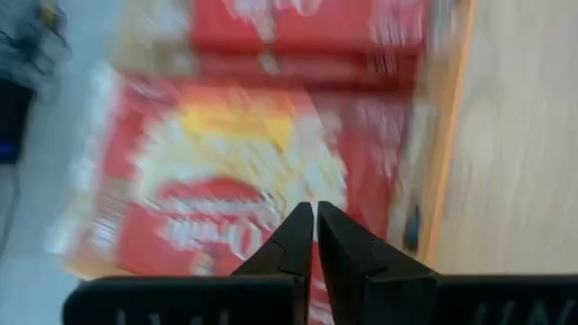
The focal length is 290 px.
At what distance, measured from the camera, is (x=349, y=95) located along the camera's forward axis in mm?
131

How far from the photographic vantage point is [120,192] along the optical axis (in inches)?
5.89

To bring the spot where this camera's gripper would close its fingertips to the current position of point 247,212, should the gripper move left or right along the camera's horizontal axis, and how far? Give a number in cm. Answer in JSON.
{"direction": "left", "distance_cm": 3.0}

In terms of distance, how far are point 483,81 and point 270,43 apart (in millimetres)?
111

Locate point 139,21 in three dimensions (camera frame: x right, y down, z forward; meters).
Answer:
(-0.090, -0.085, 0.171)

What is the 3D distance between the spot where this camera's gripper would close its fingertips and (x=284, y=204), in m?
0.024

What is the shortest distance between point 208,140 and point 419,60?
103mm

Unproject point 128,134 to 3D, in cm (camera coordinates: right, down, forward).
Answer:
(-8.8, -1.7, 15.7)

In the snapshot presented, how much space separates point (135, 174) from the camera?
0.150 metres

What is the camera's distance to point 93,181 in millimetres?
156

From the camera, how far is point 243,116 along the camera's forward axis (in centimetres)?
14.3

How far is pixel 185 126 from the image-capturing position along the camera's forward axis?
149 mm

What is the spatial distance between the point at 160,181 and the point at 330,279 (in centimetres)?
10.0

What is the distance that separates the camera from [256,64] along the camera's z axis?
14.6cm

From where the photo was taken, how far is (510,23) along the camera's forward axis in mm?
149

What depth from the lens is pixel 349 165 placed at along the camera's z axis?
12.5cm

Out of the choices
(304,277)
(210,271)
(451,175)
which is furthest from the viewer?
(451,175)

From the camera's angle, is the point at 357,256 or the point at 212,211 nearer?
the point at 357,256

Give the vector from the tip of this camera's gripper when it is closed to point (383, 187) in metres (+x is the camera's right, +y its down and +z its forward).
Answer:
(0.028, -0.010, 0.011)

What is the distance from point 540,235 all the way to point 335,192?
0.322ft

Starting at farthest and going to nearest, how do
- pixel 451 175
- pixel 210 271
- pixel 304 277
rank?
pixel 451 175 > pixel 210 271 > pixel 304 277

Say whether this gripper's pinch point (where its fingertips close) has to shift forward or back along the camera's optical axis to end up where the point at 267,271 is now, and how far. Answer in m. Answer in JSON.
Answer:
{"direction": "back", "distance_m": 0.051}

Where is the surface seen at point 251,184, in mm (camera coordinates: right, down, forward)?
(-18, 9, 134)

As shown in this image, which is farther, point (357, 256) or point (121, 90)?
point (121, 90)

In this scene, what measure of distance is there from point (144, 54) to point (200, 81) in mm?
44

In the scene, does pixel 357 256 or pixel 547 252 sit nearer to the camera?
pixel 357 256
